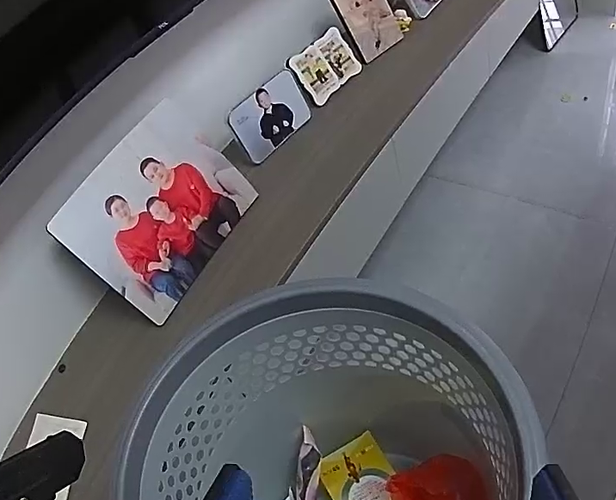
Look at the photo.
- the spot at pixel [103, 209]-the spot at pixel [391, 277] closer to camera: the spot at pixel [103, 209]
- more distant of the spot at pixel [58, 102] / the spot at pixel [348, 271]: the spot at pixel [348, 271]
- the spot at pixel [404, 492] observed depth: 384 millimetres
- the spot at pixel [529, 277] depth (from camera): 1109 millimetres
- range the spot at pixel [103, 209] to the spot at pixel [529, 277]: 882 millimetres
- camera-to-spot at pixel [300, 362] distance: 388 millimetres
